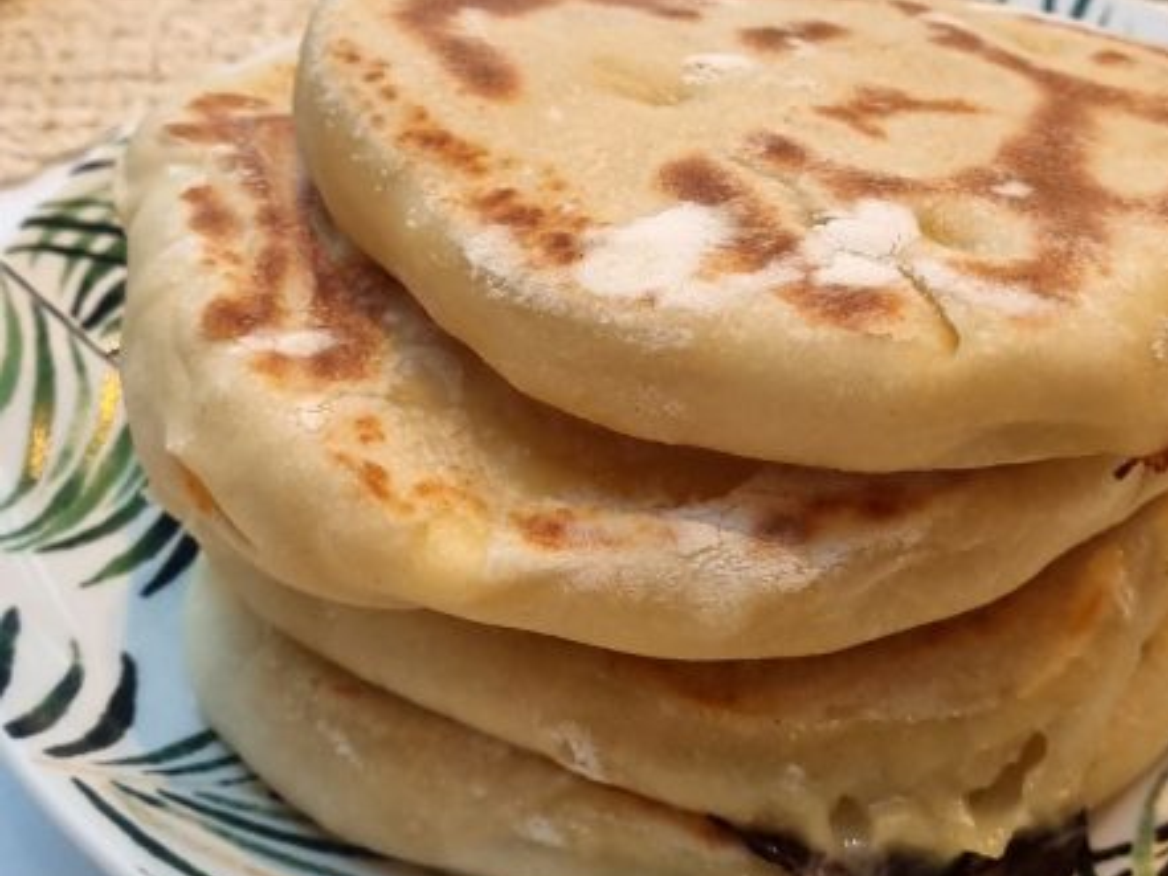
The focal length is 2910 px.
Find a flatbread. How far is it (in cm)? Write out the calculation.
Position in the image: (488, 464)
Edges: (131, 305), (989, 599)
Span in pixels = √((989 - 131)² + (599 - 305)²) = 907 px
Actual span ≈ 10.5 cm
Depth = focal length · actual span / span in pixels = 2910 · 10.5 / 907 = 33.7 cm
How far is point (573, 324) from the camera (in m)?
0.327
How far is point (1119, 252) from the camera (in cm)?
33.6
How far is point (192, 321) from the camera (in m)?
0.356
